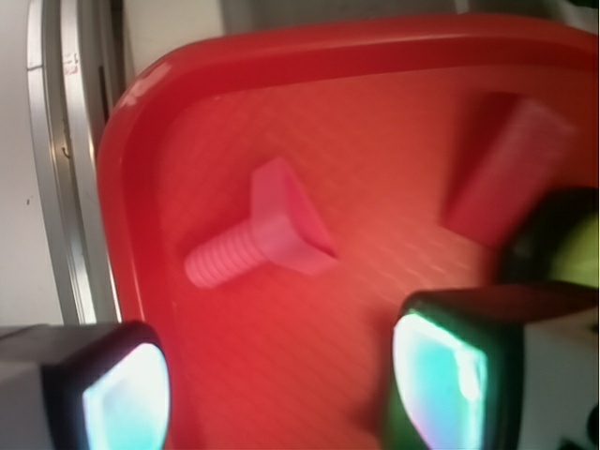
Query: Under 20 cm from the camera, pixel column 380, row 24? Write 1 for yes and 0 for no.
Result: 1
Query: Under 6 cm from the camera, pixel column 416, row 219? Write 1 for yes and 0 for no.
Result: 0
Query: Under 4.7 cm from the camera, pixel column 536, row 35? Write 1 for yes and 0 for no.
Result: 0
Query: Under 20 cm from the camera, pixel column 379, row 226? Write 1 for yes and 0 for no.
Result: 1
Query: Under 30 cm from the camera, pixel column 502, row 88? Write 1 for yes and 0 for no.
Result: 1
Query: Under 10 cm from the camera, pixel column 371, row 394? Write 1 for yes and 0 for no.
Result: 0
